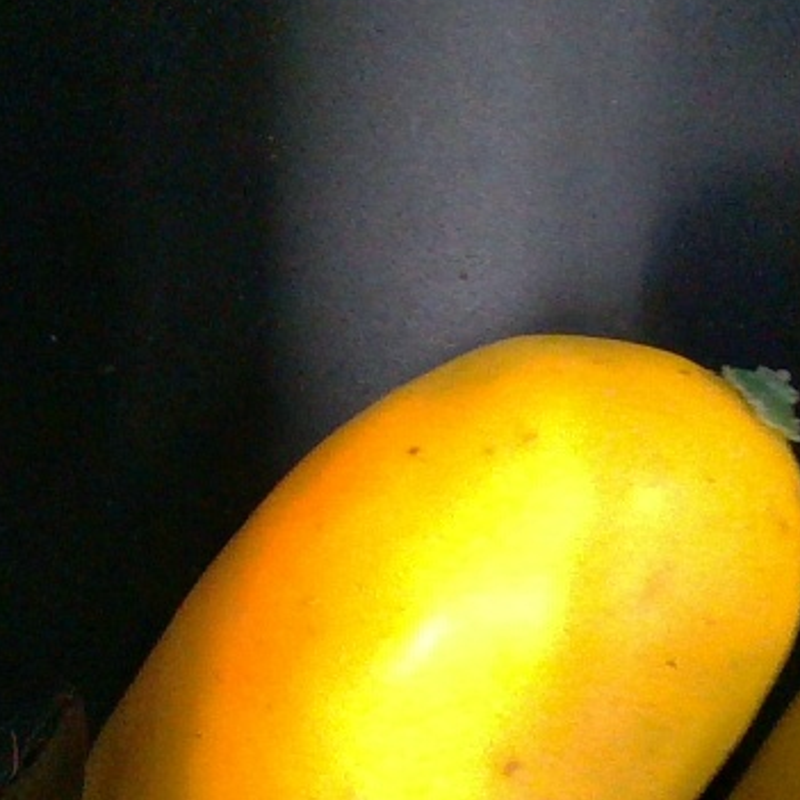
> Measure how far the small yellow fruit at column 456, row 680 is from the gripper's fingertips. Give it in millimetres. Return JSON.
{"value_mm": 19}
